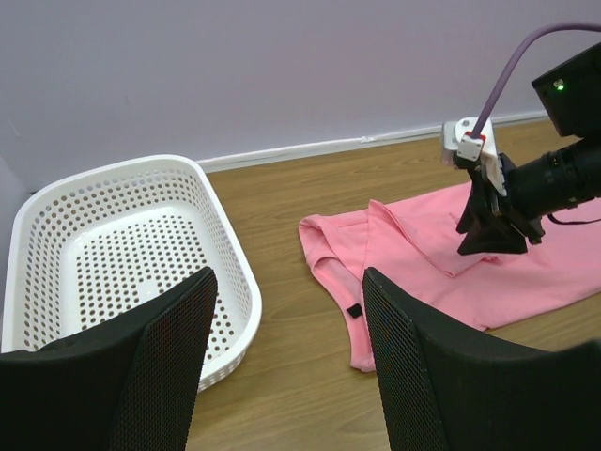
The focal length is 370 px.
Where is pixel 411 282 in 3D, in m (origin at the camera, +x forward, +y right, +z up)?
(0.485, 0.143, -0.068)

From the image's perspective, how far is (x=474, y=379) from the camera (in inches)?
2.12

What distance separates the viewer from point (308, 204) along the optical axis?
597 millimetres

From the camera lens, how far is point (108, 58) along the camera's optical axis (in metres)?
0.525

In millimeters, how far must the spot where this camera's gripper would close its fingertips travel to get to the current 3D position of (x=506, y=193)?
294

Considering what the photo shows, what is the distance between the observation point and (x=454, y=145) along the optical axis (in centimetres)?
33.8

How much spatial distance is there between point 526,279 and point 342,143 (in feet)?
1.307

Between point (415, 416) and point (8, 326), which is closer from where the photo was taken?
point (415, 416)

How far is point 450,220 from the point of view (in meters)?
0.557

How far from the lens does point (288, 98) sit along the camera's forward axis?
64.1 cm

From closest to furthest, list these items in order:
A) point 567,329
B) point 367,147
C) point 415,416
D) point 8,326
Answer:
point 415,416 → point 8,326 → point 567,329 → point 367,147

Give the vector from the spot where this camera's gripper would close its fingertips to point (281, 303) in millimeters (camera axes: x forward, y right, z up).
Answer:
(322, -22, -76)

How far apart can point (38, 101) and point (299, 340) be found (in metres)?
0.513

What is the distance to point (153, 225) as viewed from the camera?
1.825ft

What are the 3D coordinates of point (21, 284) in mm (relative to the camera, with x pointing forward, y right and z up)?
(395, -306, -58)

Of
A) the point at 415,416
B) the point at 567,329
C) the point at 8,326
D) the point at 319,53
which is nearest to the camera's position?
the point at 415,416

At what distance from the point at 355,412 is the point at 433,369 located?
0.351m

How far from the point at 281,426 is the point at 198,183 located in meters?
0.327

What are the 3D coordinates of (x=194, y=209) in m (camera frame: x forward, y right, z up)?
(0.565, -0.167, 0.033)

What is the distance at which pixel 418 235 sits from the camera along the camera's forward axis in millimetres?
541

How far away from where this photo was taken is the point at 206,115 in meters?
0.623

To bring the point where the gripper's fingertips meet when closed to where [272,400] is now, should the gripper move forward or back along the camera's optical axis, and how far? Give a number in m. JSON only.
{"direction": "forward", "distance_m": 0.239}

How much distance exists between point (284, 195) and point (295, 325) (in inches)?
9.36

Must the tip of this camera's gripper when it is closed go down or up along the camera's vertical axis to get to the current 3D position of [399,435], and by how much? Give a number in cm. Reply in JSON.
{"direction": "down", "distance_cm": 3.8}

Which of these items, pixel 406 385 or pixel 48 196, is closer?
pixel 406 385

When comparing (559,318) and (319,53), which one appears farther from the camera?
(319,53)

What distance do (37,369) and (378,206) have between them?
54.6 centimetres
